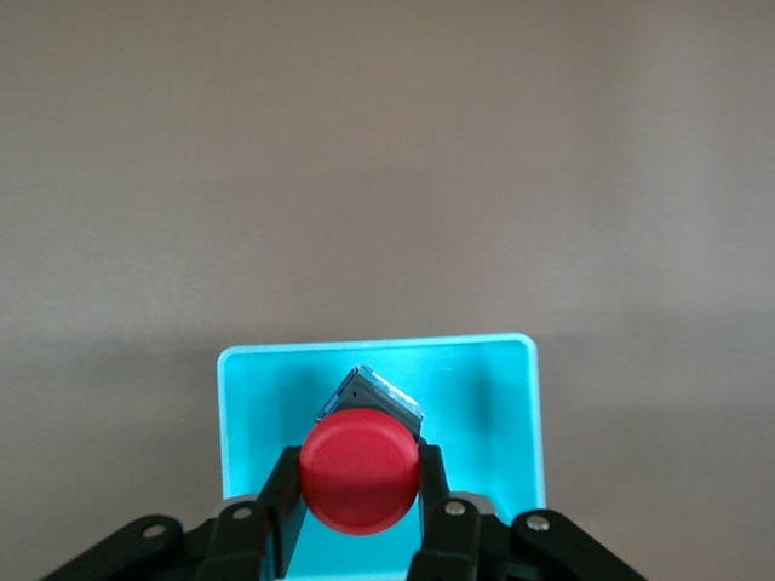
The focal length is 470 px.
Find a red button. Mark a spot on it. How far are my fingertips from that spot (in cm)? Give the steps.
Where the fingertips would meet: pixel (361, 473), depth: about 16.4 cm
Red button: pixel (359, 462), depth: about 14.1 cm
Forward = object depth - fingertip depth = 14.1 - 16.4 = -2.3 cm
Right of the fingertips: about 0.1 cm
Down from the fingertips: about -1.2 cm
Total distance = sqrt(forward^2 + right^2 + down^2) = sqrt((-2.3)^2 + 0.1^2 + (-1.2)^2) = 2.6 cm
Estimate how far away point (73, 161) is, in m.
0.286
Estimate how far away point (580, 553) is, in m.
0.097
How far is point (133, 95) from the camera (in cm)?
28.7
